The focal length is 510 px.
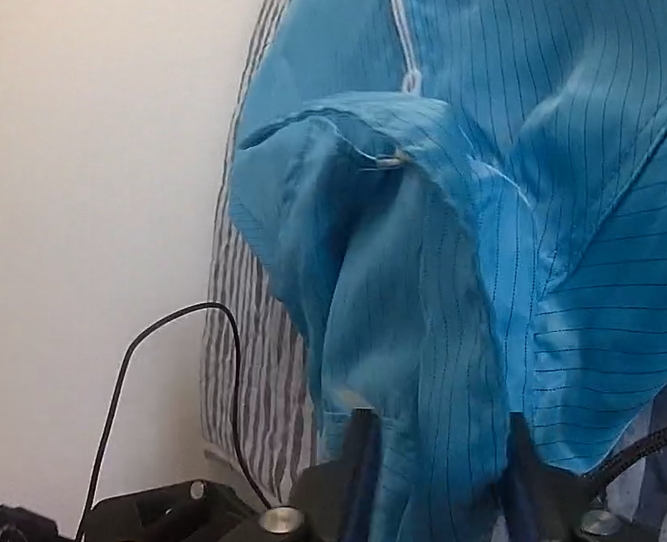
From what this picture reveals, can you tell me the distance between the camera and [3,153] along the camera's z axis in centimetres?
46.3

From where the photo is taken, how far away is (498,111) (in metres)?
0.14

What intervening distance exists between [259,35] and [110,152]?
0.684 feet

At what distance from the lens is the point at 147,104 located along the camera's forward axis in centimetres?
53.0

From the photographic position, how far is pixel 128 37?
1.679ft

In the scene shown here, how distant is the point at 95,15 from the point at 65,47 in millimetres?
50

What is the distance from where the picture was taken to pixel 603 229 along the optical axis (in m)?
0.11

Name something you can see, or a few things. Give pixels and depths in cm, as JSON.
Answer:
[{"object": "garment", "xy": [590, 42], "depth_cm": 11.4}]

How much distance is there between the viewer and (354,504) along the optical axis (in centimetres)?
8.3

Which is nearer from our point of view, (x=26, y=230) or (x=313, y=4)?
(x=313, y=4)

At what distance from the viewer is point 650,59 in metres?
0.10

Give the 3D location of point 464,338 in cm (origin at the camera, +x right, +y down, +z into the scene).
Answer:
(2.8, 1.5, 10.8)

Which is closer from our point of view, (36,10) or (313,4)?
(313,4)

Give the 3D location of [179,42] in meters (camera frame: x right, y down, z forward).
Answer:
(-0.188, -0.262, 0.538)

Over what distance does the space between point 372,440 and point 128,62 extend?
551 millimetres

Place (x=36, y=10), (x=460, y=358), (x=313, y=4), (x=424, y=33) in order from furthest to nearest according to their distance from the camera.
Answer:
(x=36, y=10) > (x=313, y=4) > (x=424, y=33) > (x=460, y=358)

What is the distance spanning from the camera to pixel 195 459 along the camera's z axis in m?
0.58

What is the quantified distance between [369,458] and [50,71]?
0.56m
